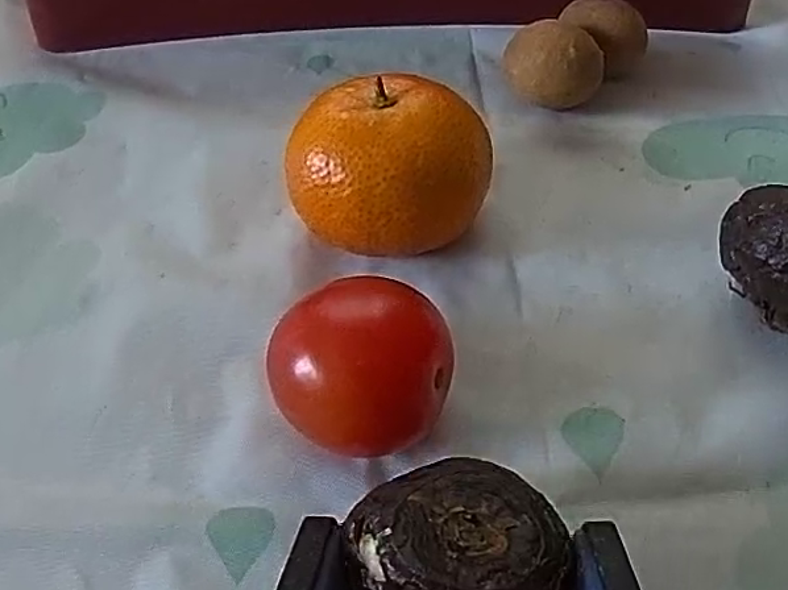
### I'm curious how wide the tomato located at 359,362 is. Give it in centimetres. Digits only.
3.0

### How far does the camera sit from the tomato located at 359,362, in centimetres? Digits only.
12.7

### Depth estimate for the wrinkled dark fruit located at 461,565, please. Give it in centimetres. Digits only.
10.5

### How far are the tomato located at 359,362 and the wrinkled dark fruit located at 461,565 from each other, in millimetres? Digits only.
38

